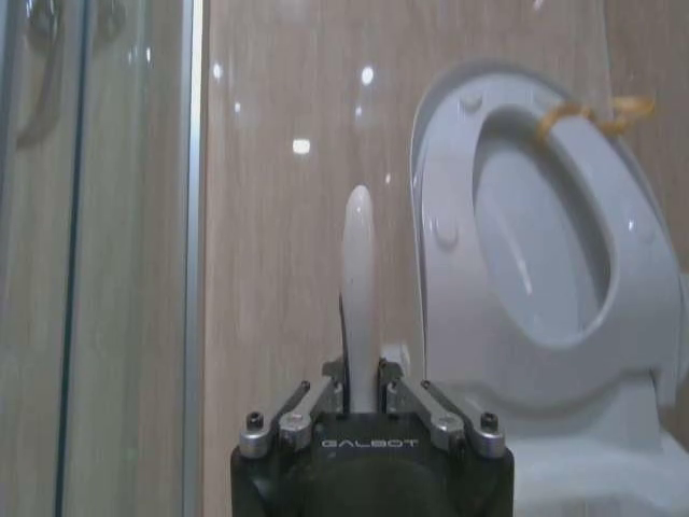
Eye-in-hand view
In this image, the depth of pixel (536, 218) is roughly 58 cm.
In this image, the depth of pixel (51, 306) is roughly 74 cm.
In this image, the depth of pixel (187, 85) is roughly 81 cm.
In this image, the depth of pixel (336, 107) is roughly 88 cm.
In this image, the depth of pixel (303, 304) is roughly 81 cm.
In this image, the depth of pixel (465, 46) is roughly 93 cm.
